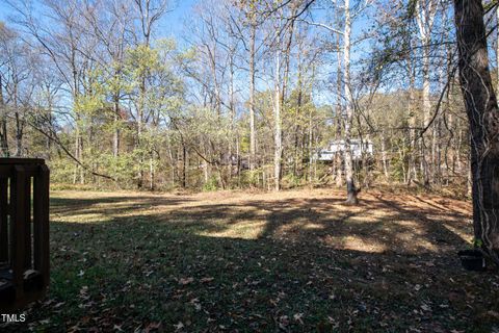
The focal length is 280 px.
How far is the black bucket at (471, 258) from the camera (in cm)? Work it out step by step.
Opposite edges: (459, 260), (485, 260)
True size ~ 34.8 cm
Size in pixels = 485 - 459 = 26 px
Distance from the camera = focal length * true size / size in pixels = 280 * 34.8 / 26 = 374.8 cm
